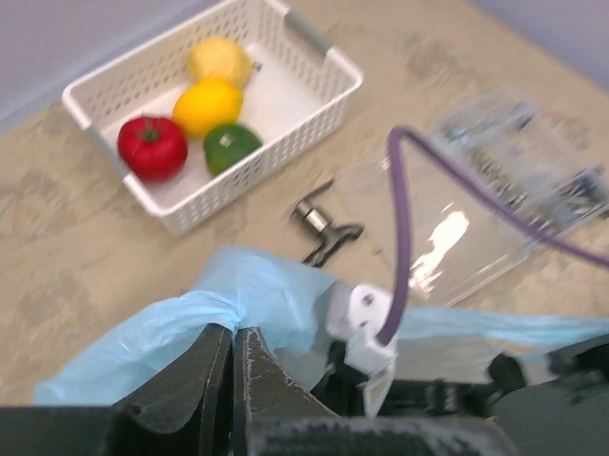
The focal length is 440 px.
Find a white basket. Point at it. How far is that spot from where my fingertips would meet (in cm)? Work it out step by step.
Where the fingertips would meet: pixel (235, 324), depth: about 14.8 cm
White basket: pixel (218, 201), depth: about 51.4 cm
Ahead = object depth - fingertip depth = 51.4 - 14.8 = 36.6 cm
Right of the fingertips: about -4.0 cm
Down from the fingertips: about -8.2 cm
Straight-line distance = sqrt(ahead^2 + right^2 + down^2) = sqrt(36.6^2 + (-4.0)^2 + (-8.2)^2) = 37.7 cm
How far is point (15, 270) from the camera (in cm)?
50.6
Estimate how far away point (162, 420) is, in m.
0.068
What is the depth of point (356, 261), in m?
0.519
